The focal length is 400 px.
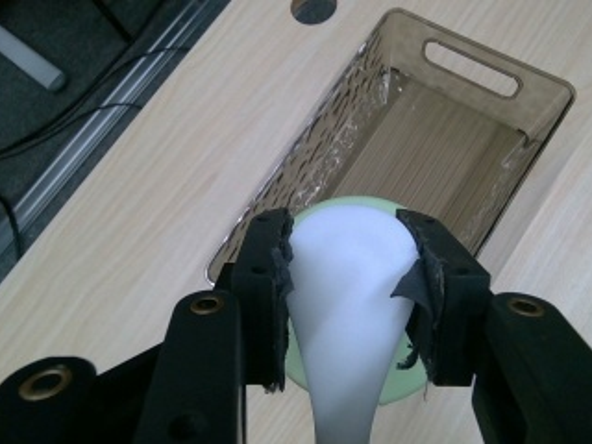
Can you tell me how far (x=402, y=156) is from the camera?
0.367m

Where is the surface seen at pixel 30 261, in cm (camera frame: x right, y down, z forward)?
(-26.6, 4.0, 40.8)

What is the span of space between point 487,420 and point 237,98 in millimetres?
389

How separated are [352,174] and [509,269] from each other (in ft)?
0.514

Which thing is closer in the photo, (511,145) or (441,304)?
(441,304)

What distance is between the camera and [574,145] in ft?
1.125

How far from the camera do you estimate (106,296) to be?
38.4 cm

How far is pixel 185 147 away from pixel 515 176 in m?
0.302

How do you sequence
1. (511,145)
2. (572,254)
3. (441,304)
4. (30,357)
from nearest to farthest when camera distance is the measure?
(441,304), (572,254), (511,145), (30,357)

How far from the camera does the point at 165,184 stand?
403mm

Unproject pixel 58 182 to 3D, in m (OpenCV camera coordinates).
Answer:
(-0.689, -0.116, 1.178)

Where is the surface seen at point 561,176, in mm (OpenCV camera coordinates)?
(230, -39, 339)

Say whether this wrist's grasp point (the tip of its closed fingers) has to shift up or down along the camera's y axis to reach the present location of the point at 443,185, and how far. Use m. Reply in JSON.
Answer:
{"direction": "up", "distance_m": 0.040}

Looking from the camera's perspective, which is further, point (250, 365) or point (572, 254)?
point (572, 254)

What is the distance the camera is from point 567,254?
12.78 inches

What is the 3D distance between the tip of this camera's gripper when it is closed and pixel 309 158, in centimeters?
24.4

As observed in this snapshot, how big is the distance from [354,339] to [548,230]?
0.318m

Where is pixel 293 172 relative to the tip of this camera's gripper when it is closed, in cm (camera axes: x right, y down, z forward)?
(-1.5, -4.8, 22.2)

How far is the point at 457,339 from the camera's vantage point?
3.09 inches

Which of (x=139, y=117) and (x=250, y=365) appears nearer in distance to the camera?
(x=250, y=365)

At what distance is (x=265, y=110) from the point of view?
0.403 m

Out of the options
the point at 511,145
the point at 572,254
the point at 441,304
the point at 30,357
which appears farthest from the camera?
the point at 30,357

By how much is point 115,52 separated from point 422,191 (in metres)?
1.223

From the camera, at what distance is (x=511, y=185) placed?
297 mm

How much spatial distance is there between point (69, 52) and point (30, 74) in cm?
13.4

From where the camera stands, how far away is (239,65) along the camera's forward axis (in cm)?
42.1

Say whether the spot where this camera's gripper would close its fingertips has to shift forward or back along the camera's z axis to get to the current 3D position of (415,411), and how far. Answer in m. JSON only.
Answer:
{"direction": "forward", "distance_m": 0.204}
